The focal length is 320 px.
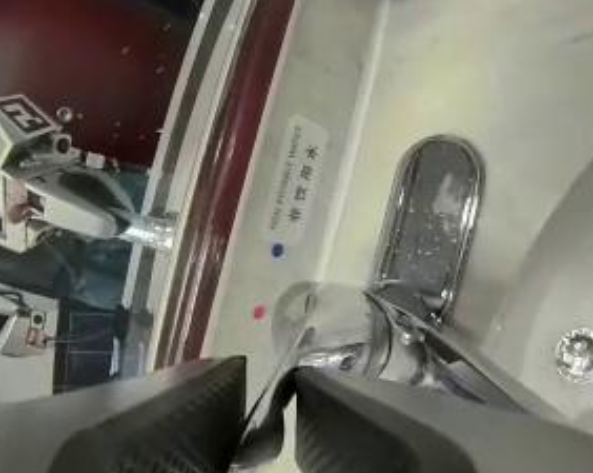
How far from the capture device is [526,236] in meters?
0.174

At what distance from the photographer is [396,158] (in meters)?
0.241

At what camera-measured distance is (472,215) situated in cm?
19.9

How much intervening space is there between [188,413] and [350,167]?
0.234 m

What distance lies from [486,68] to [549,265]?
5.69 inches

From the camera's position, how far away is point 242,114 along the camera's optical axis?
20.3 centimetres

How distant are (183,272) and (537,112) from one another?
25.9 centimetres

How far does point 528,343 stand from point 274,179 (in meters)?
0.203

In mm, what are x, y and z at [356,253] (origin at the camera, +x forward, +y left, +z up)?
(254, -48, -14)

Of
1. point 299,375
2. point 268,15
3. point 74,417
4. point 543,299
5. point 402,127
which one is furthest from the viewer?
point 402,127

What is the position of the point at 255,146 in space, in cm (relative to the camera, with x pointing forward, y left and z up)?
(21.6, 2.9, 6.4)

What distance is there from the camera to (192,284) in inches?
8.36

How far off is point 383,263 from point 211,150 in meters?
0.149

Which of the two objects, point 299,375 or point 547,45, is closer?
point 299,375

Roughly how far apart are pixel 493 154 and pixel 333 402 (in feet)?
0.625

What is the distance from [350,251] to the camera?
0.848 ft

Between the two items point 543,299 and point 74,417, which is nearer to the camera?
point 74,417

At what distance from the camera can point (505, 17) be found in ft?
0.609

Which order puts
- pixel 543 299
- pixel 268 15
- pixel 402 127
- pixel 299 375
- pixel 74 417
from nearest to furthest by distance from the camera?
pixel 74 417 → pixel 299 375 → pixel 543 299 → pixel 268 15 → pixel 402 127

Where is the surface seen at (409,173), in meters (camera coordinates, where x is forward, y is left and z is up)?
(0.230, -0.085, 0.046)

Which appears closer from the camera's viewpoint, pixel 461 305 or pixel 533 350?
pixel 533 350

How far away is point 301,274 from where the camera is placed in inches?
11.29

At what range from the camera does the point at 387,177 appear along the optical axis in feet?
0.799
